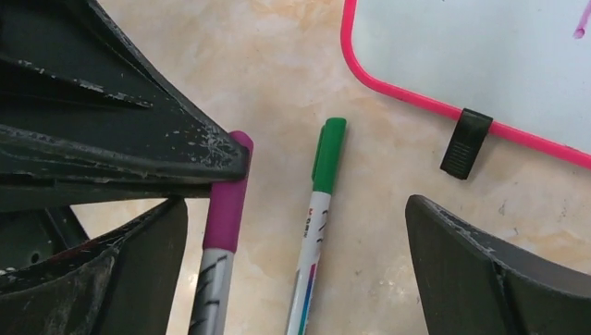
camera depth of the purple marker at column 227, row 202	5.2 in
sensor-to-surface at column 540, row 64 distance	6.0 in
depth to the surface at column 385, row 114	8.6 in
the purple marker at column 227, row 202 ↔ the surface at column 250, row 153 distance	0.8 in
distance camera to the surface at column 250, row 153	5.5 in
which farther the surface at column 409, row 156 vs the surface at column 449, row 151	The surface at column 409, row 156
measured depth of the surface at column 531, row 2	5.7 in
